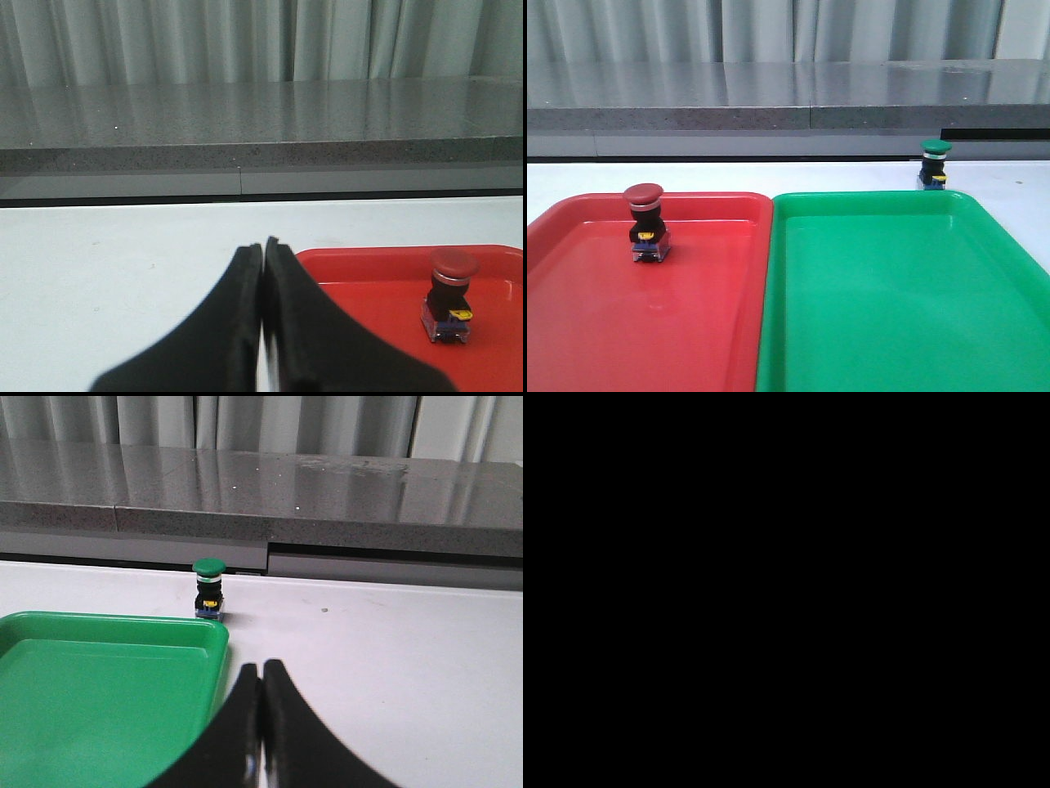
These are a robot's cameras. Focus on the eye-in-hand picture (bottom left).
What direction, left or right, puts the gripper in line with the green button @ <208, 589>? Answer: left
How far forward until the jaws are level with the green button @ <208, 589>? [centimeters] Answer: 33.3 centimeters
